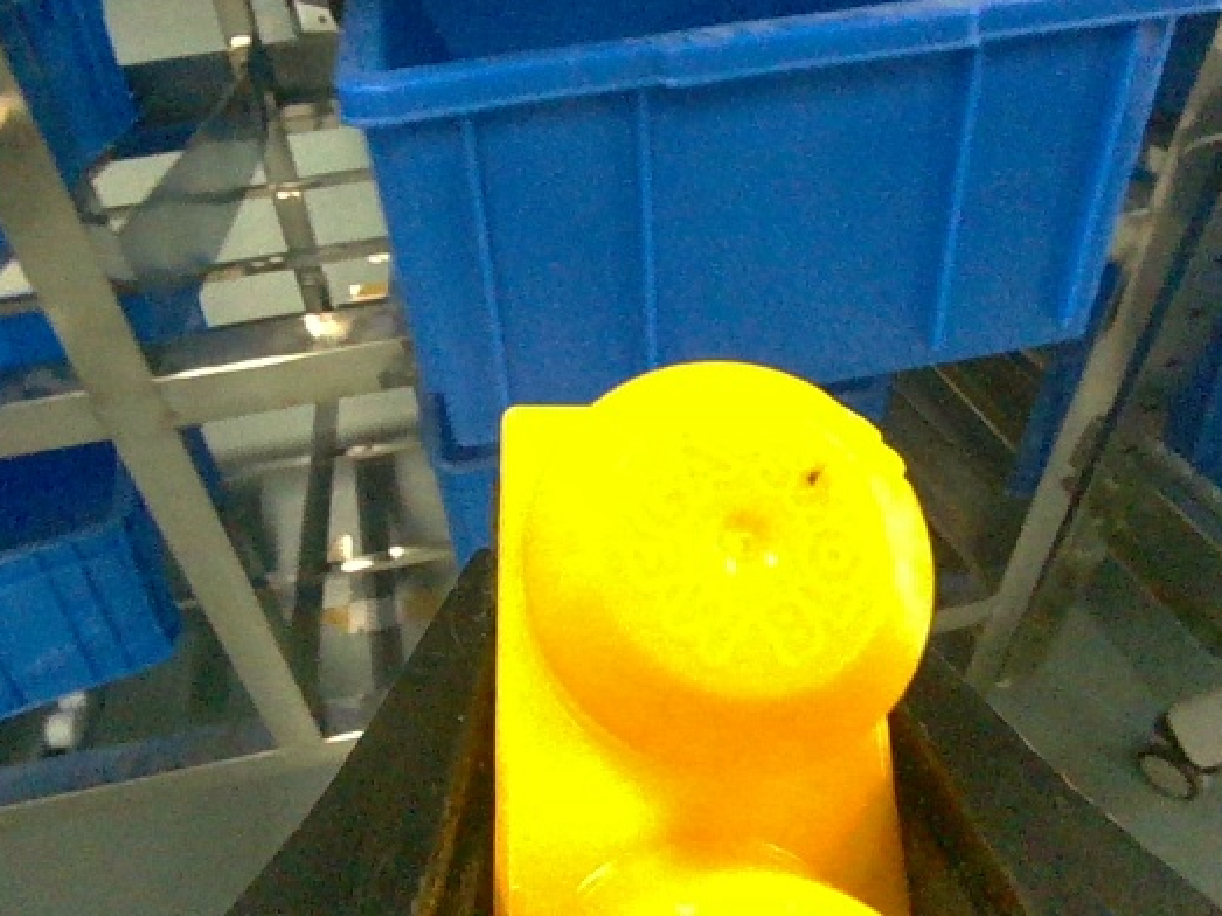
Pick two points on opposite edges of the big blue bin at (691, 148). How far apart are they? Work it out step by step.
True size ≈ 32.1 cm
Edges: (383, 202), (1159, 67)
Size in pixels = √((1159 - 383)² + (202 - 67)²) = 788 px
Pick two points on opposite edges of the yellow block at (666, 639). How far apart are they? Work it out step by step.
True size ≈ 3.2 cm
Edges: (495, 638), (925, 641)
Size in pixels = √((925 - 495)² + (641 - 638)²) = 430 px
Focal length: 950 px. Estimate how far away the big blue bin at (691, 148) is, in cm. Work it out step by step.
Distance from the camera = focal length · true size / size in pixels = 950 · 32.1 / 788 = 38.7 cm
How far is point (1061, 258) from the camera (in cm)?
42.8
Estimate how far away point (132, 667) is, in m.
0.851
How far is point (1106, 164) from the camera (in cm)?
40.2
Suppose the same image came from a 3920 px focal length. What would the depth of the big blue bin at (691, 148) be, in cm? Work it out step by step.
Distance from the camera = focal length · true size / size in pixels = 3920 · 32.1 / 788 = 159.7 cm
